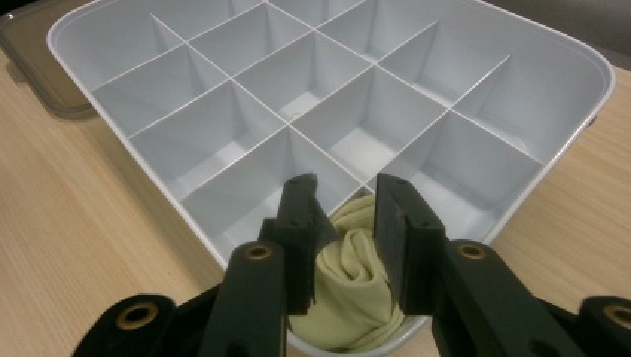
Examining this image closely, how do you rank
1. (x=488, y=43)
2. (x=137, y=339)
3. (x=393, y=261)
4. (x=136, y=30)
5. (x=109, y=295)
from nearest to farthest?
(x=137, y=339) < (x=393, y=261) < (x=109, y=295) < (x=488, y=43) < (x=136, y=30)

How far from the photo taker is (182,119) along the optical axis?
213mm

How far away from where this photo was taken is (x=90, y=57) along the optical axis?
24.8cm

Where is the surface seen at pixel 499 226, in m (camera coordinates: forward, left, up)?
(0.131, -0.075, -0.020)

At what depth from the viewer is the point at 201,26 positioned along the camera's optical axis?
0.30 meters

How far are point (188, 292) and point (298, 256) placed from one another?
15.7cm

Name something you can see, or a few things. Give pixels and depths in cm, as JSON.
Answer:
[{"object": "white divided tray", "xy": [536, 110], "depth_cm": 23.2}, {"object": "bunched pale yellow-green cloth", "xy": [348, 289], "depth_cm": 14.2}]

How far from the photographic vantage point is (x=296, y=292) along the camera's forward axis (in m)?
0.08

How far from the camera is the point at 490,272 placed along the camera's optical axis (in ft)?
0.20

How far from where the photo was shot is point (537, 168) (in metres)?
0.18

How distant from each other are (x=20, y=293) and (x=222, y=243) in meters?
0.13

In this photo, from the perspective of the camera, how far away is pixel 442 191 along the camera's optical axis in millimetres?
229

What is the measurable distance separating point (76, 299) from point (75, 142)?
0.14 meters

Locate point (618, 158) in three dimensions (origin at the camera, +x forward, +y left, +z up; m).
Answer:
(0.242, -0.228, 0.015)

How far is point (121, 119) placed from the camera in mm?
239

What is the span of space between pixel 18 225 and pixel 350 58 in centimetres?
27.1

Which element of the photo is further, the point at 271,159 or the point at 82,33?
the point at 82,33

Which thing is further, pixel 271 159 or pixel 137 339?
pixel 271 159
